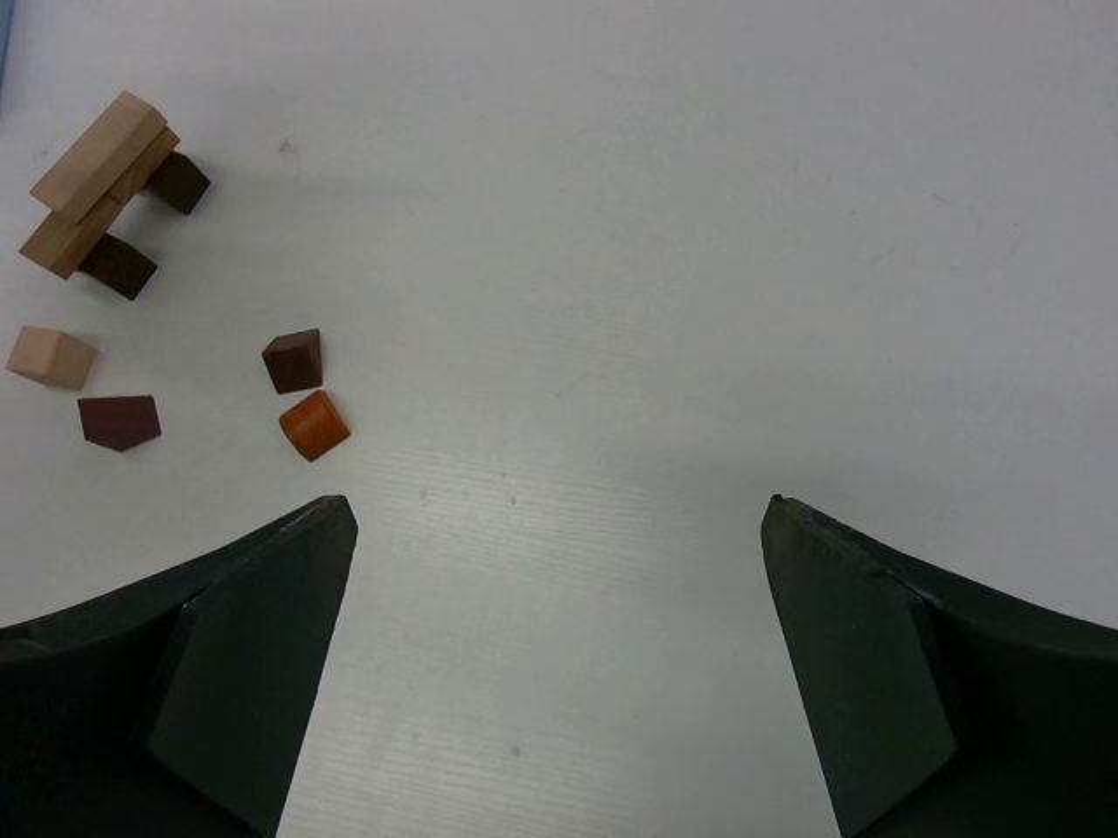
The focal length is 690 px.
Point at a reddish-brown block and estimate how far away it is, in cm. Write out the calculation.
Position in the image: (292, 357)
Endpoints: (289, 334), (300, 390)
Size in pixels = √((300 - 289)² + (390 - 334)²) = 57 px
True size ≈ 3.5 cm
Depth = focal length × true size / size in pixels = 690 × 3.5 / 57 = 42.4 cm
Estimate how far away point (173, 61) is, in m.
0.521
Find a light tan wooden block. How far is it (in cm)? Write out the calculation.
Position in the image: (82, 175)
Endpoints: (52, 209), (148, 104)
Size in pixels = √((148 - 52)² + (209 - 104)²) = 142 px
True size ≈ 8.8 cm
Depth = focal length × true size / size in pixels = 690 × 8.8 / 142 = 42.8 cm
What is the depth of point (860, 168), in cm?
43.1
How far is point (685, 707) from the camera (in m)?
0.348
